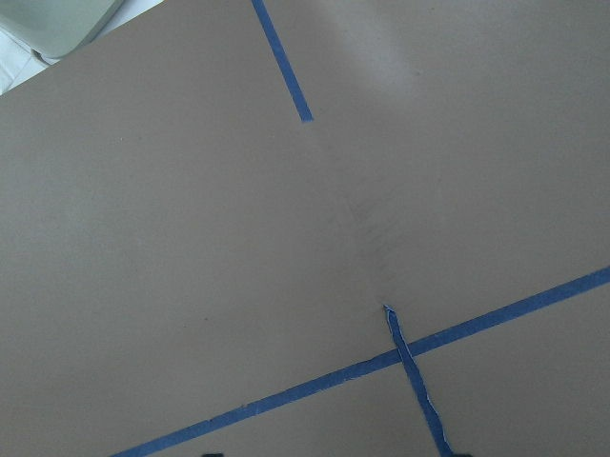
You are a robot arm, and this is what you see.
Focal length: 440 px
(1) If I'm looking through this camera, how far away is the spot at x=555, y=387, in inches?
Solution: 11.9 in
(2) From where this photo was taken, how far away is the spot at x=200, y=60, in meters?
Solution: 0.432 m
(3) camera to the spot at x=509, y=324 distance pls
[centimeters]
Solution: 31.8 cm
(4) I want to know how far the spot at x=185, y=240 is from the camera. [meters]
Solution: 0.400 m
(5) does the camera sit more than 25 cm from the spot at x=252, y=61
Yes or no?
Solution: yes
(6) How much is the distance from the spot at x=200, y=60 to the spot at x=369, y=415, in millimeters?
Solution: 354 mm
